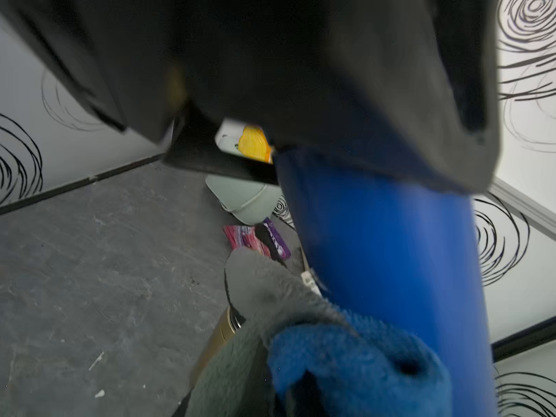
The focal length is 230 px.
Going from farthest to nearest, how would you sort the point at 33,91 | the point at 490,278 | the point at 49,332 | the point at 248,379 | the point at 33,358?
the point at 490,278 > the point at 33,91 > the point at 49,332 > the point at 33,358 > the point at 248,379

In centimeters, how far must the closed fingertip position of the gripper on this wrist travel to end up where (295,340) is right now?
3.3

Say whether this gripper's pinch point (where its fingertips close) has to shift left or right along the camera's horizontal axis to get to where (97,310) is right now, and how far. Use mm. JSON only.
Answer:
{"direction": "left", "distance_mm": 314}

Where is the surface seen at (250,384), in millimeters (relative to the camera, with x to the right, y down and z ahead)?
(-8, 47, 67)

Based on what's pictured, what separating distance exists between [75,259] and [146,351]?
0.713 ft

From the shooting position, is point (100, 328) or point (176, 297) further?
point (176, 297)

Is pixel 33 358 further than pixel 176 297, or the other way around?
pixel 176 297

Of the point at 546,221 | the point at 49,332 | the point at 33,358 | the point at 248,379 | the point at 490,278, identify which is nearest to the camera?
the point at 248,379

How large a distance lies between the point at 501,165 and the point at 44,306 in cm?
92.8

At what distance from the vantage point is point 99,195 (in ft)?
1.840

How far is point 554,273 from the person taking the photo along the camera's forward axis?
0.570 m

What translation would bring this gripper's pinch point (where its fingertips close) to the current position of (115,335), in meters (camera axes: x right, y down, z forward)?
(-0.274, 0.149, 0.298)

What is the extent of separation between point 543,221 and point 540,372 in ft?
1.221

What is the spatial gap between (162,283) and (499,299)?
875mm

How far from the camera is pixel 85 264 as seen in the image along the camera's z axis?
446 millimetres

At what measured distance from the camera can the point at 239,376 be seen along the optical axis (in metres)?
0.080

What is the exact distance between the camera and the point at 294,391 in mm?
63

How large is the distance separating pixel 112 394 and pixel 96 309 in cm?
13.1

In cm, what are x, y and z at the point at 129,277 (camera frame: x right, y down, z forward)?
(-29.5, 12.8, 46.3)

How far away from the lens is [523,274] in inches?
23.51

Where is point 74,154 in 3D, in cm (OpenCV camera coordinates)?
(-50.2, -12.5, 57.6)

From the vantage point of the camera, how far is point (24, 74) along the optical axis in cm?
42.0

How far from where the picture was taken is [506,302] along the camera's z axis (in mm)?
641

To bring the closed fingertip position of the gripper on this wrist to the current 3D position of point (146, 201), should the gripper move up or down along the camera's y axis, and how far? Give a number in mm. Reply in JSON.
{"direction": "up", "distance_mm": 69}

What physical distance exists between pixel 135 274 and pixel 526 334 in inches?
39.76

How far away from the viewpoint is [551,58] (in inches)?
17.11

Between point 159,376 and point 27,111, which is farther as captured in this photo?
point 27,111
